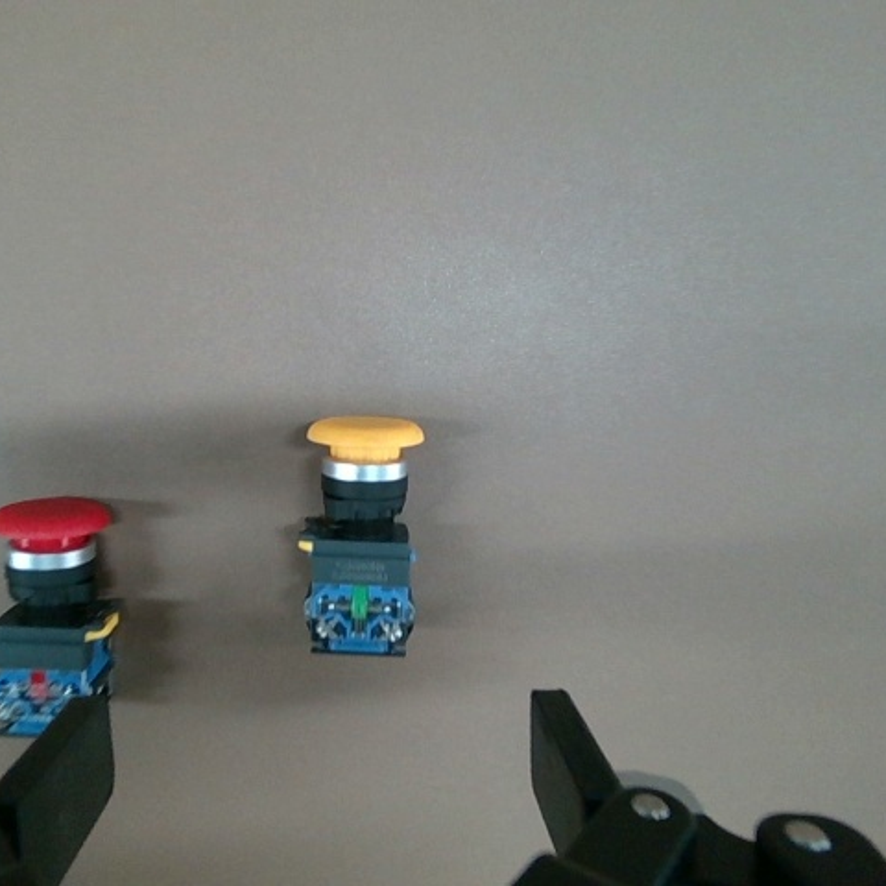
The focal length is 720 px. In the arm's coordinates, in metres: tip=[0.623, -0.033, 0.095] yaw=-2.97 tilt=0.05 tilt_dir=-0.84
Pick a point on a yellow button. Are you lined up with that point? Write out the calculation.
Yellow button: pixel (364, 541)
Going straight down, the gripper lands at: (338, 606)
Error right in the picture: about 0.009 m
Error up in the picture: about 0.022 m
Picture right, in the arm's axes = (cos(yaw), sin(yaw)) = (cos(-2.97), sin(-2.97)) = (-0.985, -0.171)
Picture up, in the arm's axes = (-sin(yaw), cos(yaw)) = (0.171, -0.985)
Move = error right * picture right + error up * picture up = 0.009 * (-0.985, -0.171) + 0.022 * (0.171, -0.985) = (-0.005, -0.023) m
Target = tip + move = (0.623, -0.033) + (-0.005, -0.023) = (0.618, -0.056) m
Length of the move = sqrt((-0.005)^2 + (-0.023)^2) = 0.024 m
Lined up (within 0.02 m)? 0.024 >= 0.02, so no
